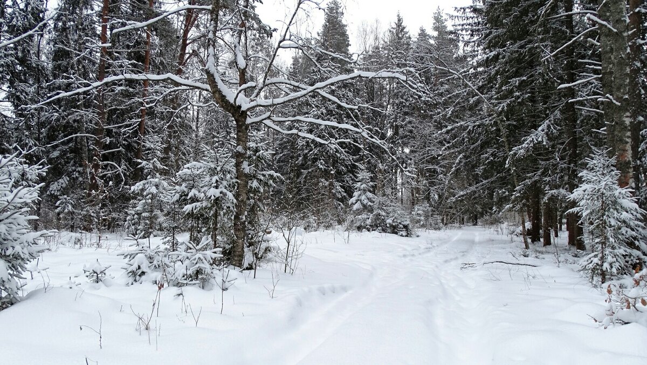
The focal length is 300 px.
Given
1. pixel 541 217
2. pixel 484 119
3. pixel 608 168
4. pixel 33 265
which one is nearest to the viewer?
pixel 33 265

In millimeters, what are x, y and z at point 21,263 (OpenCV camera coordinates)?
(-2580, 694, 2551)

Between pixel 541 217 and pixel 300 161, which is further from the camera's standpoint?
pixel 300 161

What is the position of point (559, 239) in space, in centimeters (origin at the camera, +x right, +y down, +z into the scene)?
(1199, 289, 1516)

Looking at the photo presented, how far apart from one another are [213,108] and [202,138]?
765cm

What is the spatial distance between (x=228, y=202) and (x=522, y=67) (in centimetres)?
1133

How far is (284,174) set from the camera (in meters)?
23.5

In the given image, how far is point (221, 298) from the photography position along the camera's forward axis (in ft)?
11.1

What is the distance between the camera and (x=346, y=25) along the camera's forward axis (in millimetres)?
4832

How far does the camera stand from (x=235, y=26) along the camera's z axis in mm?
5137

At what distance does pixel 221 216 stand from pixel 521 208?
9.57 metres

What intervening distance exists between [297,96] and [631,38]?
6014 millimetres

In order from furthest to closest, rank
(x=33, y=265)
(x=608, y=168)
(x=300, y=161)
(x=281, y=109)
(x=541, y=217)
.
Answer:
(x=300, y=161)
(x=541, y=217)
(x=281, y=109)
(x=608, y=168)
(x=33, y=265)

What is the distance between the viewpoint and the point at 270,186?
5.71 meters

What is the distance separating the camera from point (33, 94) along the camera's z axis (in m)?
12.2

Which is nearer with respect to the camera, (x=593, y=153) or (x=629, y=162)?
(x=629, y=162)

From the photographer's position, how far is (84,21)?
1094 centimetres

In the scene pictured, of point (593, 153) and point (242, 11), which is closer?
point (242, 11)

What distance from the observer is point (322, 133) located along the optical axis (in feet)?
19.5

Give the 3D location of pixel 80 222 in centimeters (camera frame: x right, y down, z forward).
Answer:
(-1028, 170, 1262)

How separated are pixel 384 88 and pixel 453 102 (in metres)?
7.97

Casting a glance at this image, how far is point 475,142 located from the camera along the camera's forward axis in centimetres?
1270

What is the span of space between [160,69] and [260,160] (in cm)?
1239
